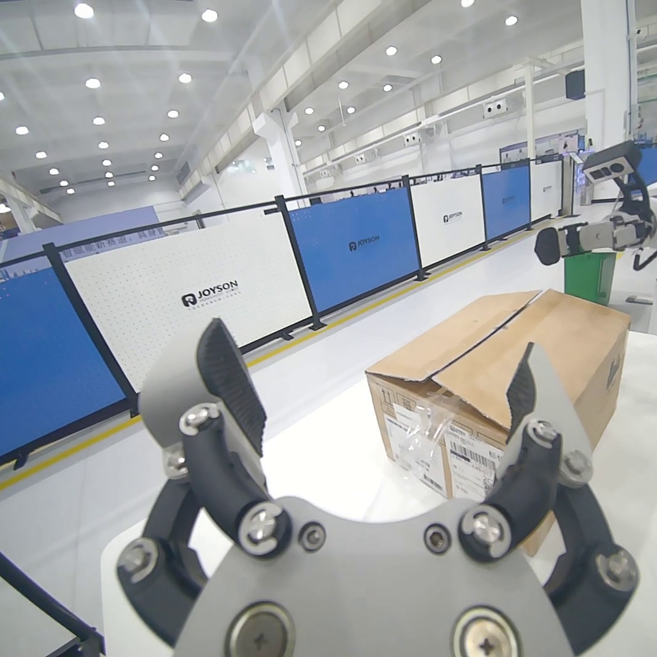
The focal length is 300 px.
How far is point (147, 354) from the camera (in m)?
1.96
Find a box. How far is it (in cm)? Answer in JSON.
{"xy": [455, 372], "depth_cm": 32.0}
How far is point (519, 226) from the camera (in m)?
4.42
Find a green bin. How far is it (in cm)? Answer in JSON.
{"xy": [588, 272], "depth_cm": 186.0}
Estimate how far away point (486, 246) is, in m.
4.12
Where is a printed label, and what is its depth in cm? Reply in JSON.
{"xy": [475, 461], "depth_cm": 30.9}
